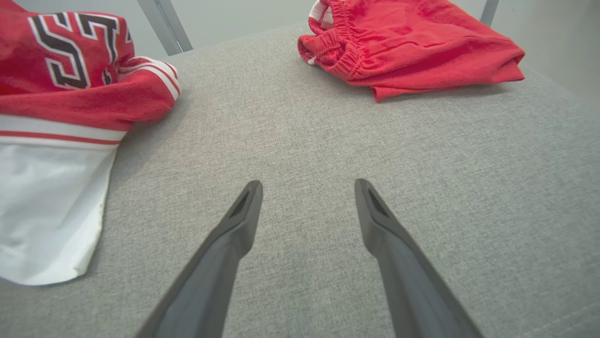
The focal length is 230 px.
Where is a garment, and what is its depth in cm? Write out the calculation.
Location: (399, 46)
Opposite edges: (299, 50), (522, 50)
Span in the image = 522 − 299 = 223 px
Real span ≈ 21.0 cm
Depth = focal length × real span ÷ span in the image = 230 × 21.0 ÷ 223 = 21.7 cm
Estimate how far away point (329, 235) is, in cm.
14.6
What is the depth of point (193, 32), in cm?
60.9
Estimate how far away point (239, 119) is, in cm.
21.6
